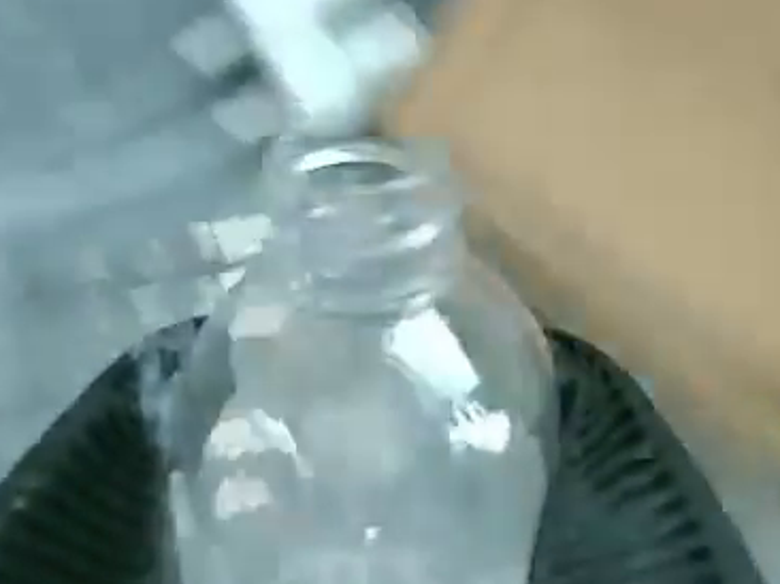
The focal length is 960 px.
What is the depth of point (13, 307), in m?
0.24
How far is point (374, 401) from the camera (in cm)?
11.0
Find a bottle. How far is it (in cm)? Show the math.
Position in the image: (361, 425)
Opposite edges: (167, 411), (555, 411)
Size in the image = 555 - 167 = 388 px
Actual size ~ 4.4 cm
Depth = focal length * actual size / size in the image = 960 * 4.4 / 388 = 10.9 cm
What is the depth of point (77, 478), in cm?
9.2
